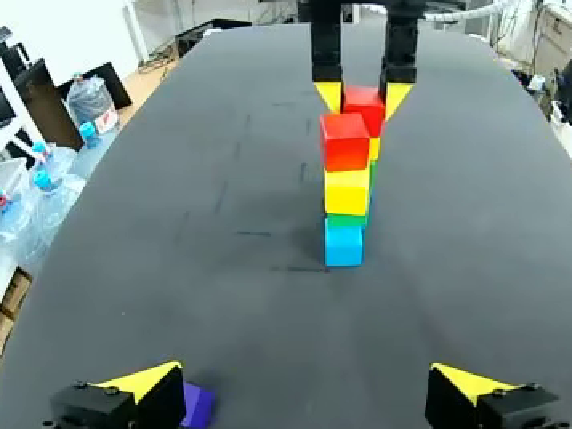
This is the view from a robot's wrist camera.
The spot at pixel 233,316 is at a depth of 0.267 metres.
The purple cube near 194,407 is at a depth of 0.193 metres.
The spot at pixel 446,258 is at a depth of 0.280 metres.
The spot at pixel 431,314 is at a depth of 0.247 metres.
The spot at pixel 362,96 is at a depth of 0.240 metres.
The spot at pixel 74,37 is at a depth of 1.885 metres.
